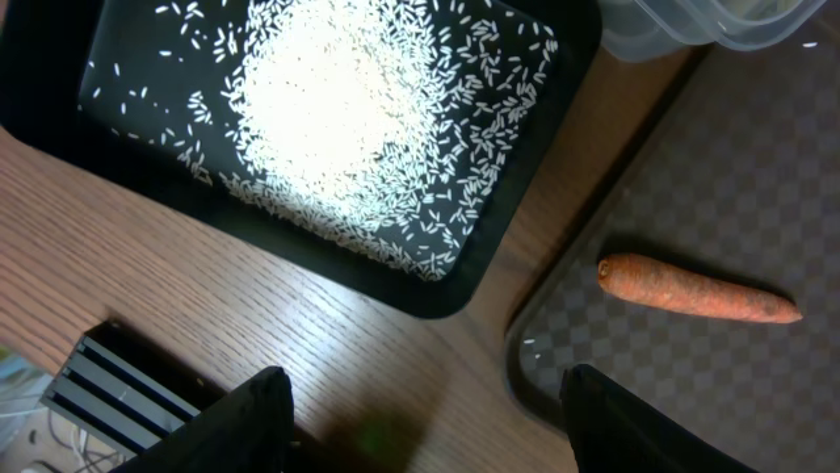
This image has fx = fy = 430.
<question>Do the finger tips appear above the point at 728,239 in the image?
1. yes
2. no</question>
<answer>2</answer>
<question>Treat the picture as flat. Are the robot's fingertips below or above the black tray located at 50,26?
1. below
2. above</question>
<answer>1</answer>
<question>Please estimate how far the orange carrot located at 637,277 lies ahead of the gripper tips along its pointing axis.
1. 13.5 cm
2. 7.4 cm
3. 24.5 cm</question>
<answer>1</answer>
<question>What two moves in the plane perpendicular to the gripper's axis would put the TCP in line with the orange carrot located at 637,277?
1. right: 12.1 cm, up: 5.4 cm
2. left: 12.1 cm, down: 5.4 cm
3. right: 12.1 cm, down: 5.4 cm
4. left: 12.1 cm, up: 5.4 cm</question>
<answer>3</answer>
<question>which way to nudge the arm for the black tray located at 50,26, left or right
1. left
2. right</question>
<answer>1</answer>
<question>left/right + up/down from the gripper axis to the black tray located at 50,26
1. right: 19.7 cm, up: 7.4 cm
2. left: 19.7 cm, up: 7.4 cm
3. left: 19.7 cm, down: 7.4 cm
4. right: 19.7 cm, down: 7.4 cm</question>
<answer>2</answer>
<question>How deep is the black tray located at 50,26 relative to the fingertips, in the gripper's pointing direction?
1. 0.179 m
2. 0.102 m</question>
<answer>1</answer>
